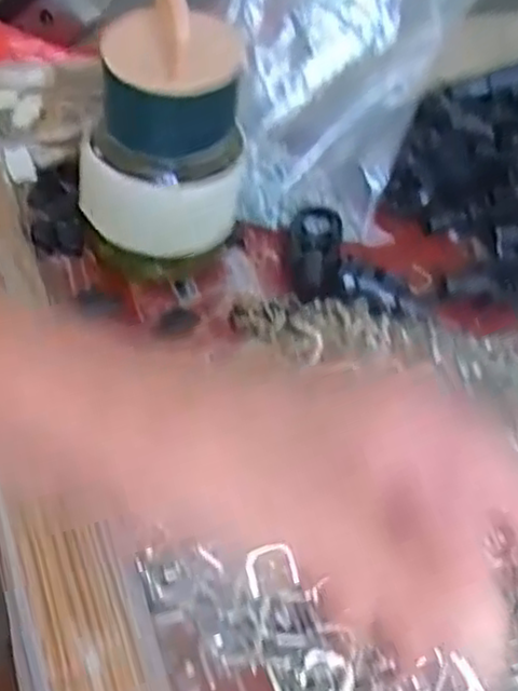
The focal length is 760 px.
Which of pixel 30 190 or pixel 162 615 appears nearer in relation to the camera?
pixel 162 615

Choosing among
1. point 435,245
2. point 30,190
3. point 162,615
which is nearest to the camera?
point 162,615

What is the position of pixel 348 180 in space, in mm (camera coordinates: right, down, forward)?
(47, -90, 439)

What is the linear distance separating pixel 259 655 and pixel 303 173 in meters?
0.26

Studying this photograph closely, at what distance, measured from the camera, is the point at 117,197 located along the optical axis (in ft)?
1.20

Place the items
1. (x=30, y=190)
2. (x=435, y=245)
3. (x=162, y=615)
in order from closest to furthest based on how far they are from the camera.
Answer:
1. (x=162, y=615)
2. (x=30, y=190)
3. (x=435, y=245)

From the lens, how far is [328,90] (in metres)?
0.42

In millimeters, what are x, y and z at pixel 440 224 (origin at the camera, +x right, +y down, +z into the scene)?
(101, -68, 459)

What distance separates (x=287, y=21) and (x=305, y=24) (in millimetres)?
14

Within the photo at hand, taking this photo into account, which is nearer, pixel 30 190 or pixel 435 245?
pixel 30 190

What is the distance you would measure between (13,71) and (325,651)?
0.38 metres

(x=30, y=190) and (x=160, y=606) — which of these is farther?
(x=30, y=190)

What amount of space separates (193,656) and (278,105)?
0.29 m

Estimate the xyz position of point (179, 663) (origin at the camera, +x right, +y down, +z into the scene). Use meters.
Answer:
(-0.029, 0.115, 0.269)

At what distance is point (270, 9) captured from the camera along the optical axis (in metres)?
0.41

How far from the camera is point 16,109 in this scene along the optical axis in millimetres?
438

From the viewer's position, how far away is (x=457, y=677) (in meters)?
0.28

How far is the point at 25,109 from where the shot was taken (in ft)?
1.45

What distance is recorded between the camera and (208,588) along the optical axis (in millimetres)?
287

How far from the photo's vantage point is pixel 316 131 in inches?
16.96

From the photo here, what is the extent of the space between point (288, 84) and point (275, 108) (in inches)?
0.52

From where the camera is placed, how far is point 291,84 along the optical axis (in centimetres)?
42.2

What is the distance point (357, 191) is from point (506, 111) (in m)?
0.10
